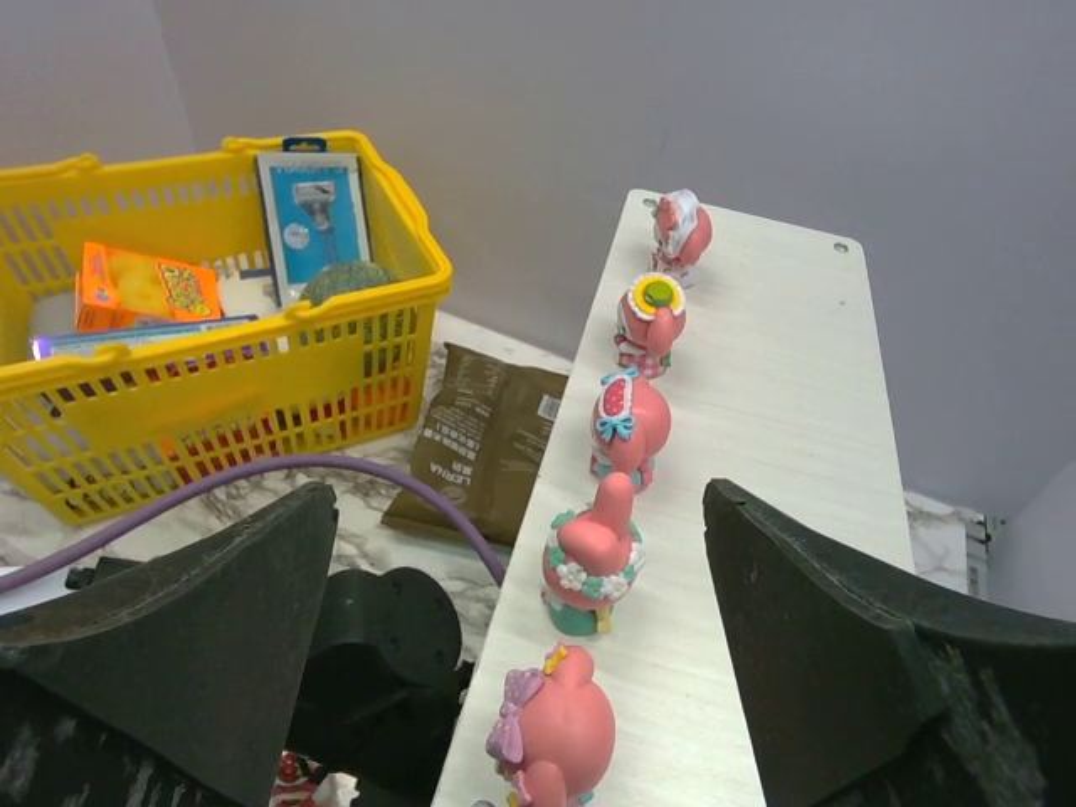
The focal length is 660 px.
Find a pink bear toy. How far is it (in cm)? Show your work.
Location: (550, 740)
Opposite edges: (495, 725), (614, 725)
Size in the image = 614 - 495 = 119 px
Actual size: about 4.0 cm
Depth = focal length * actual size / size in the image = 660 * 4.0 / 119 = 22.2 cm
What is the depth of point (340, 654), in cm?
27.6
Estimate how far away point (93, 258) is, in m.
0.699
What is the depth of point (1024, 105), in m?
0.546
